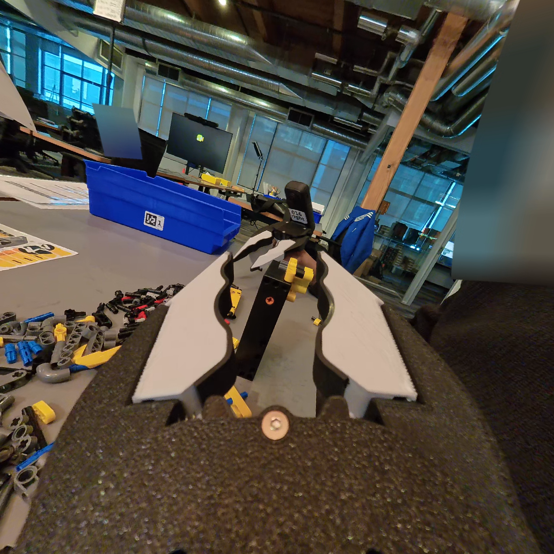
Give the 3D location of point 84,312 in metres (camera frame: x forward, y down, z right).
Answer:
(0.221, 0.034, -0.183)

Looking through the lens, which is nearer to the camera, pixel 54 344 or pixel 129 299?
pixel 54 344

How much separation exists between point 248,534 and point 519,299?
11.25 inches

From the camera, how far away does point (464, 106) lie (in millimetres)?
3069

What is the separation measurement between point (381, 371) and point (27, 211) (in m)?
0.576

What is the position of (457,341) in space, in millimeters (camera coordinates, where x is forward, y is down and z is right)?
(243, 67, 189)

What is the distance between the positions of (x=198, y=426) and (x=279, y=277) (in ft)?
0.459

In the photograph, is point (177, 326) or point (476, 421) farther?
point (177, 326)

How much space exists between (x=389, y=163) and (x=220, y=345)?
299.9 centimetres

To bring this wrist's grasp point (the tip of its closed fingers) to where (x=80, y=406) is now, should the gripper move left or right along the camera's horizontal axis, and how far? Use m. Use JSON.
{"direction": "left", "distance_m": 0.050}

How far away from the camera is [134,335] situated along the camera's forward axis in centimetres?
7.9

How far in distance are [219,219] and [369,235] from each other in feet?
6.545

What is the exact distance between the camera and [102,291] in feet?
0.877

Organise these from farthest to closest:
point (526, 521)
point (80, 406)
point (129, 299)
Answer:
point (129, 299)
point (526, 521)
point (80, 406)

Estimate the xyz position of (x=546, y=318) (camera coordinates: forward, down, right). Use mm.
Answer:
(185, 33, 215)

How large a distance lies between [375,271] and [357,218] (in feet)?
9.716

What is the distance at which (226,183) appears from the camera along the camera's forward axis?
477.9 cm

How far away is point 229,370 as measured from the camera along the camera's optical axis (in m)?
0.072

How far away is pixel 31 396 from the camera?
147mm

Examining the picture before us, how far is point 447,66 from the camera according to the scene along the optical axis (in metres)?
2.324

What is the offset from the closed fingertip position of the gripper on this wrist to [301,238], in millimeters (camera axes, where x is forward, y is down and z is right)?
(281, -57, 45)

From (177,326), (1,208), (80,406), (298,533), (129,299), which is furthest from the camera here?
(1,208)

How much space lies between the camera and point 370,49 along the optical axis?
3.284m

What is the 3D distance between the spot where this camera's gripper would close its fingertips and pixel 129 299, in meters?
0.204

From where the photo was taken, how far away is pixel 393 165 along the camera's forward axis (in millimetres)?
2505

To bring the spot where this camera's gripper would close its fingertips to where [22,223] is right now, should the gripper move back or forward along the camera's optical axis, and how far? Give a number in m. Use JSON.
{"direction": "forward", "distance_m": 0.195}

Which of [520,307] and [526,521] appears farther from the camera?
[520,307]
